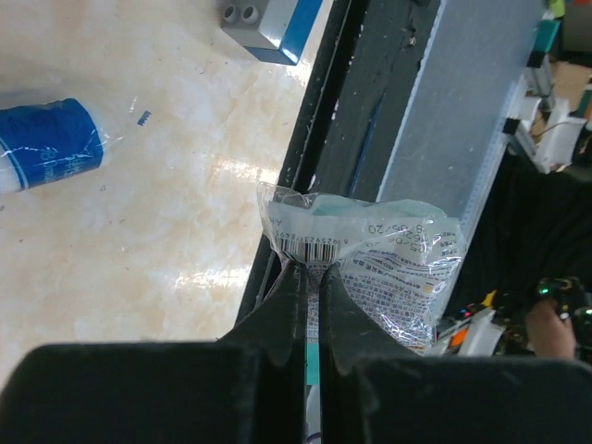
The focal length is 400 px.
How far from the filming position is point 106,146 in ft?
0.683

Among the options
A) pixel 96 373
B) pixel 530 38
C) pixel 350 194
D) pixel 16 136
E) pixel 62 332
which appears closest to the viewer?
pixel 96 373

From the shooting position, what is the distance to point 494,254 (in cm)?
101.9

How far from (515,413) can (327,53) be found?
32.0 cm

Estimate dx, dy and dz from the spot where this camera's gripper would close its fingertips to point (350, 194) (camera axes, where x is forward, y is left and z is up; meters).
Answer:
(0.247, -0.048, 0.046)

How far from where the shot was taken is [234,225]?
296mm

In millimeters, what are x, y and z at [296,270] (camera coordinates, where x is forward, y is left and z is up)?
(129, 0, -16)

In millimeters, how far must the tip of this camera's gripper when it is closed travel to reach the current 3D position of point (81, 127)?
113

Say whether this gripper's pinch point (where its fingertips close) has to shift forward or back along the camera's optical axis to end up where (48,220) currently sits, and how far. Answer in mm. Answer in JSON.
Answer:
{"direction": "forward", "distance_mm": 50}

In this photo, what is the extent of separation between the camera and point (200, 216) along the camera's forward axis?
0.269 m

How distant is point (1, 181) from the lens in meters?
0.154

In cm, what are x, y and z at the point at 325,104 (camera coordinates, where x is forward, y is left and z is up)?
(33.2, -2.4, 9.7)

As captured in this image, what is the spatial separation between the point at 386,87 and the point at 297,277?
30.9 cm

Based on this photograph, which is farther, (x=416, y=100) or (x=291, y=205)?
(x=416, y=100)

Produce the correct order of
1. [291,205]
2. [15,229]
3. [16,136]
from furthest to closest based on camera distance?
[15,229], [16,136], [291,205]

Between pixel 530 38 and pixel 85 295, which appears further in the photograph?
pixel 530 38

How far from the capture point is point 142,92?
21.3 cm

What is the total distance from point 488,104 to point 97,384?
0.700 metres

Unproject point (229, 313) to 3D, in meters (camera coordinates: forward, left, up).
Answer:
(0.326, 0.053, -0.074)

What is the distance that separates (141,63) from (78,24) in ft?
0.106

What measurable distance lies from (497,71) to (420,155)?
24.5 centimetres

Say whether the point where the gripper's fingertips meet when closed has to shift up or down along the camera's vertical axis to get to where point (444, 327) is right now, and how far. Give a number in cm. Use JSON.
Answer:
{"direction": "down", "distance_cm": 20.5}

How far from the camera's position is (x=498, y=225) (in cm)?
103.3

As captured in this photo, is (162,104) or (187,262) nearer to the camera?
(162,104)

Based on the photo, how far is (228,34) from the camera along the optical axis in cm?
23.9

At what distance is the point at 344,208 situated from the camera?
12.8 cm

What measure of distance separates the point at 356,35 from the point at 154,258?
240mm
